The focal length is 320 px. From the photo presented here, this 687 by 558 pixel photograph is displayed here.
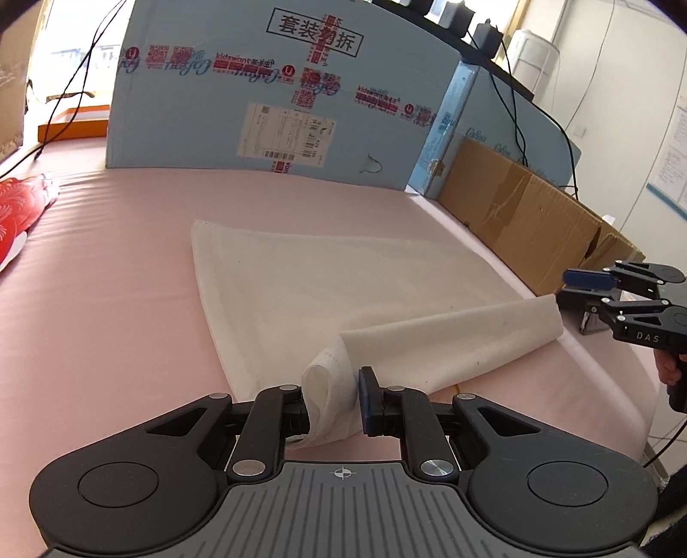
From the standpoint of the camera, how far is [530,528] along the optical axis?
3.6 cm

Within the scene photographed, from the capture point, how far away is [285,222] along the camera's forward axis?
30.5 cm

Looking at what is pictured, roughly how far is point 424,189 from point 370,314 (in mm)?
411

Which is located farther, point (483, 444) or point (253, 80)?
point (253, 80)

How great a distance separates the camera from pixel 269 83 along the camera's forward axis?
324 millimetres

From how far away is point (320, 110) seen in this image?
37.7 cm

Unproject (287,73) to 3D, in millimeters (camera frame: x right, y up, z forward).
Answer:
(-70, 278, 323)

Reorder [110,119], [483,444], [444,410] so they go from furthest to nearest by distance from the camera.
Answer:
1. [110,119]
2. [444,410]
3. [483,444]

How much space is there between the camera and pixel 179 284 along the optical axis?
194 mm

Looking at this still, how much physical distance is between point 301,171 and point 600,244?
41.4cm

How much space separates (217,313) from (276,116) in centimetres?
29.8

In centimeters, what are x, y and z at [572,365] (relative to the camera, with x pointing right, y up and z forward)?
(24.6, -7.4, 27.7)

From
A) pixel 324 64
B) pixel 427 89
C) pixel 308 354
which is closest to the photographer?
pixel 308 354

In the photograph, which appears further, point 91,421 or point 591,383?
point 591,383

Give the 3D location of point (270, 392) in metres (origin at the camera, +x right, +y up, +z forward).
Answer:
(-0.025, -0.032, 0.102)

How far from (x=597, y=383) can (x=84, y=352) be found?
1.478 feet

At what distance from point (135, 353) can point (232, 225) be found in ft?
0.524

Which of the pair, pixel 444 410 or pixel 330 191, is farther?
pixel 330 191

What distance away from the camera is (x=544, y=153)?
1.892ft

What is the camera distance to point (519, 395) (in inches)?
8.41

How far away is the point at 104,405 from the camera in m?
0.113

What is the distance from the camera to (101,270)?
0.175 metres

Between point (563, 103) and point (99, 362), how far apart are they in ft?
8.651
